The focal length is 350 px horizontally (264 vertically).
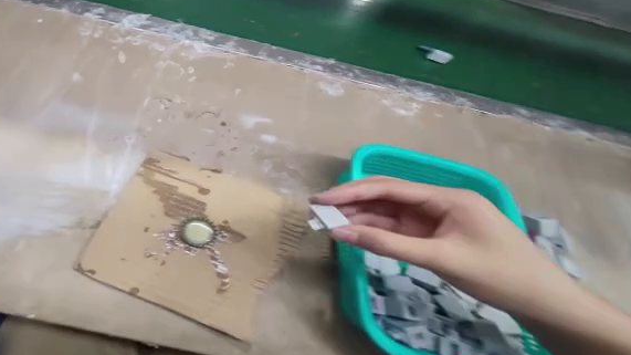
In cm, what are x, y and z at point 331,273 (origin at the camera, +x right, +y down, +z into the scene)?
(0.7, 10.6, 35.6)

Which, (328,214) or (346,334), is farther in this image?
(346,334)

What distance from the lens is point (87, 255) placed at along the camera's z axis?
0.25 metres

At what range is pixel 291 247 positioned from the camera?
1.126ft

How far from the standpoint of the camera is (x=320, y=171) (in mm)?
410

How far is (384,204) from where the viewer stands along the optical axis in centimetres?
29.8

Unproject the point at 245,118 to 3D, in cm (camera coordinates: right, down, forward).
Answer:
(-7.0, -8.2, 38.5)

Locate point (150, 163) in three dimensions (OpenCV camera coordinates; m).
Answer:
(-0.144, -0.012, 0.303)

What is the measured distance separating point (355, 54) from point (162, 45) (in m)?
0.28

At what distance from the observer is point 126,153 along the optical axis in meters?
0.30

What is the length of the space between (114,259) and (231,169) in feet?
0.50

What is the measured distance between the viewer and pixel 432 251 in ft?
0.83

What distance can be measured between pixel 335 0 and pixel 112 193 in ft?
1.76

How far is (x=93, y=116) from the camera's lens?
0.29 meters

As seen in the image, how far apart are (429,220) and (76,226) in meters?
0.25

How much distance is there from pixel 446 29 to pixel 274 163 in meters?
0.49

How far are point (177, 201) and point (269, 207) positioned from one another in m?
0.09

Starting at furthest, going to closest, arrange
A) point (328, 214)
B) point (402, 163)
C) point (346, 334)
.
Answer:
1. point (402, 163)
2. point (346, 334)
3. point (328, 214)

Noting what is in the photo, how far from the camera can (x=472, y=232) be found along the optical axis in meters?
0.26

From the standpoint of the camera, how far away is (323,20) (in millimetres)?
535

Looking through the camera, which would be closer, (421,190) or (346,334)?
(421,190)

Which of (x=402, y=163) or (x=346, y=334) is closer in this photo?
(x=346, y=334)

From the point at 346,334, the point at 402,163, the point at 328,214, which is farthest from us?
the point at 402,163
